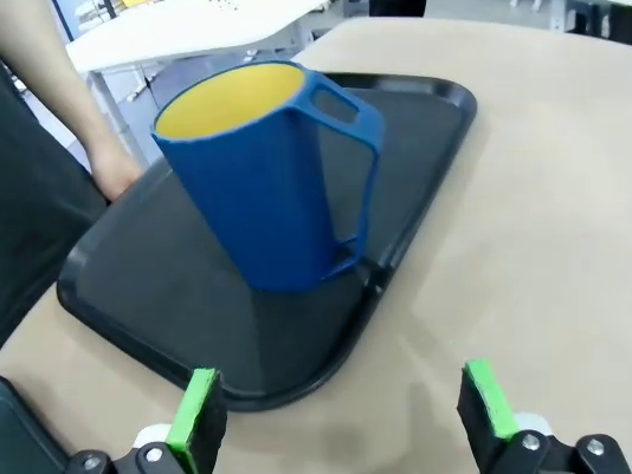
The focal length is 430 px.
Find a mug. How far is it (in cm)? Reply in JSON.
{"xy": [275, 181], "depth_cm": 18.9}
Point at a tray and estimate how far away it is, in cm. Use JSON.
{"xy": [143, 291], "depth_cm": 28.0}
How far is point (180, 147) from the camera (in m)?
0.170
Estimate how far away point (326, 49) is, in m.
0.532
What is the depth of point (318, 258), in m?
0.243
